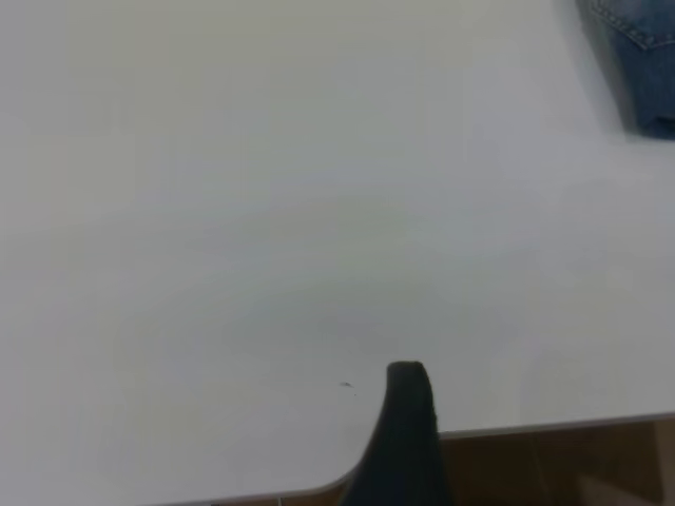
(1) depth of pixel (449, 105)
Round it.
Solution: 53 cm from the camera.
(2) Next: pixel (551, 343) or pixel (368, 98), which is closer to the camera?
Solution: Going with pixel (551, 343).
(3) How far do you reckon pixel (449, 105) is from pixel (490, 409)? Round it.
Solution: Around 26 cm.
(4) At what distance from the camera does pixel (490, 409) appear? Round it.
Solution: Depth: 39 cm.
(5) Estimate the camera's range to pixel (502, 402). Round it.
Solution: Estimated at 40 cm.
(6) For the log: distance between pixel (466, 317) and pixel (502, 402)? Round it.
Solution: Just about 6 cm.
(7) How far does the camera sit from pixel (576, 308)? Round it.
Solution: About 43 cm.
